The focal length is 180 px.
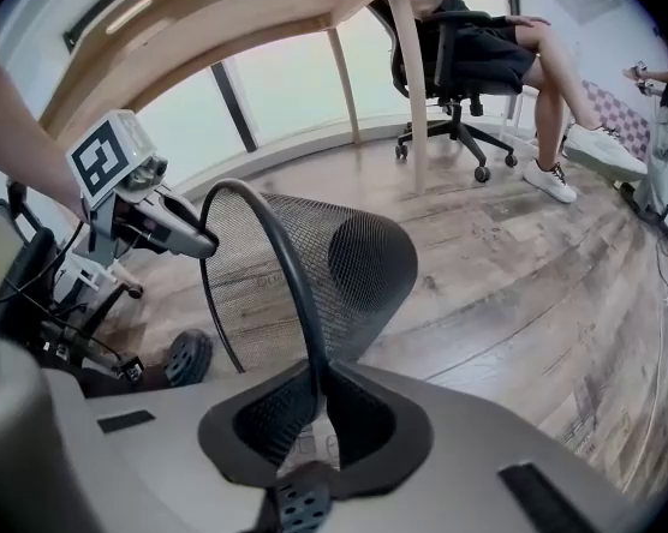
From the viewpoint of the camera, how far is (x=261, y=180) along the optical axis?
0.901 m

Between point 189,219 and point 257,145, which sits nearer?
point 189,219

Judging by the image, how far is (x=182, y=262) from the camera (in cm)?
60.0

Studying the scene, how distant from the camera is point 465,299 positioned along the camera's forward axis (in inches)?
13.88

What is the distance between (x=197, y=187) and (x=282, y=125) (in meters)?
0.740

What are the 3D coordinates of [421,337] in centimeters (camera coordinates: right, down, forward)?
(17.2, 13.8, 32.4)

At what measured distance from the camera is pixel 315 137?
100.2 centimetres

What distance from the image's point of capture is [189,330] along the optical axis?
1.131 feet

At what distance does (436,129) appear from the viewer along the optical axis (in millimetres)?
720

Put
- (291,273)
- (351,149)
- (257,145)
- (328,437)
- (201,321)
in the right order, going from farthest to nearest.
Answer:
(257,145), (351,149), (201,321), (328,437), (291,273)

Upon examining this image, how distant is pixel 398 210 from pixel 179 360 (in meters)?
0.712

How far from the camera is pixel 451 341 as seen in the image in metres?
0.307

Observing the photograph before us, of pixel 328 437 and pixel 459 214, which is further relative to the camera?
pixel 459 214

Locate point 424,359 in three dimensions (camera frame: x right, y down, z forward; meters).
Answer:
(0.171, 0.171, 0.298)

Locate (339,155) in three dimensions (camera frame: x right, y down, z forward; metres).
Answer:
(0.036, -0.618, 0.929)

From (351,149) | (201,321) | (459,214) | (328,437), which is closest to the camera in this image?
(328,437)

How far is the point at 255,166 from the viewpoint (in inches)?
38.54

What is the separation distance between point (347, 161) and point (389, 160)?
0.208 meters

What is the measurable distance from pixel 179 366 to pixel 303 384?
39.0 centimetres

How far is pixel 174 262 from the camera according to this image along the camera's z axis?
61.4cm

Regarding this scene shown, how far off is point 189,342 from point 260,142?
1.387 meters

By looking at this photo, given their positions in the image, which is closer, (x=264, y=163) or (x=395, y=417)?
(x=395, y=417)

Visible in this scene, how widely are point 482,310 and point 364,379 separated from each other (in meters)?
0.399
